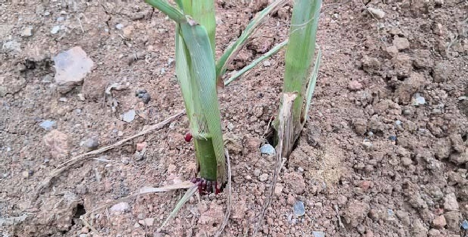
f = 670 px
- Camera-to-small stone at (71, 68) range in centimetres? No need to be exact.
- approx. 55cm
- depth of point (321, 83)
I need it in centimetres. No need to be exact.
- approx. 53cm
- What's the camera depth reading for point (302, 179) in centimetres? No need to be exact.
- approx. 47cm
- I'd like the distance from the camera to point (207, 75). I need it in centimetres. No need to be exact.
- approx. 39cm
